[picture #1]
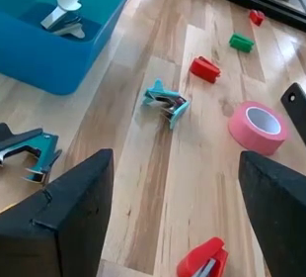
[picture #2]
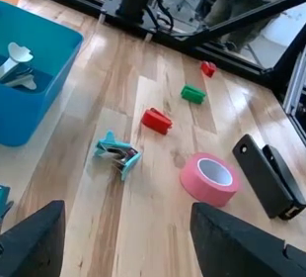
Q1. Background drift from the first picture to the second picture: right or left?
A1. left

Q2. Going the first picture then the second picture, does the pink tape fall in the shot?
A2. yes

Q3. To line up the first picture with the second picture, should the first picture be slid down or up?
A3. down

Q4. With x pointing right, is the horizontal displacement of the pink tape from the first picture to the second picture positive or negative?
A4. negative

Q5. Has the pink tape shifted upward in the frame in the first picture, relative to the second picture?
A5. yes

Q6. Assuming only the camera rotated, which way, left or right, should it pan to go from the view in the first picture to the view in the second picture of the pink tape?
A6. right

